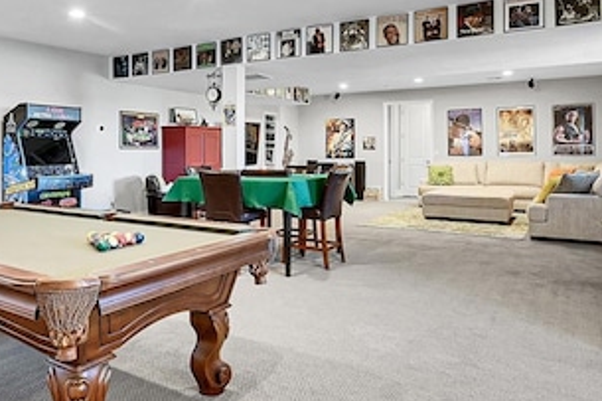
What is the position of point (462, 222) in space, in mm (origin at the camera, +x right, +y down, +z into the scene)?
(2414, 273, 8522)

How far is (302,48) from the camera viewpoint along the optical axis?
5.77m

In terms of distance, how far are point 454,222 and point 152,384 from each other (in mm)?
6760

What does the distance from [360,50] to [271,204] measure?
2.00m

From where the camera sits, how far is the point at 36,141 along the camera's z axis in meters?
5.75

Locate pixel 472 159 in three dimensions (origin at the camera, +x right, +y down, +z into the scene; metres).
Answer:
(3.26, -0.89, 10.70)

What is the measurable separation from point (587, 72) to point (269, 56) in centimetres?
567

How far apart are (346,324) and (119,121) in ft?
17.9

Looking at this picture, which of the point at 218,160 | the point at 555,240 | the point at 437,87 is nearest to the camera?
the point at 555,240

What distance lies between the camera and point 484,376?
2.83 metres

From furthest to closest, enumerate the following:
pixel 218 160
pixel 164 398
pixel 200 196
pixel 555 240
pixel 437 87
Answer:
1. pixel 437 87
2. pixel 218 160
3. pixel 555 240
4. pixel 200 196
5. pixel 164 398

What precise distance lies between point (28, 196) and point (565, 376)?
521 centimetres

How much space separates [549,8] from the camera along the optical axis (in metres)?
4.61

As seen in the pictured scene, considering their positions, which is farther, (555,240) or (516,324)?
(555,240)

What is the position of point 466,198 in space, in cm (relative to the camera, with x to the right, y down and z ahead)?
(244, -9, 835)

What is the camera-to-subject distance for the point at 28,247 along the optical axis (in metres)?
2.03

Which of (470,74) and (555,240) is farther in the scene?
(470,74)

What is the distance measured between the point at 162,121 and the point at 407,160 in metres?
5.82

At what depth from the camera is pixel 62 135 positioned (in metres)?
6.12

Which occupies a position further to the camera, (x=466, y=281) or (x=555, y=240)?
(x=555, y=240)

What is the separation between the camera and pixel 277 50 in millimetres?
5933

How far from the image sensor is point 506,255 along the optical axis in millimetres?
5984

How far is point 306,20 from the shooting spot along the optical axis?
5387 millimetres
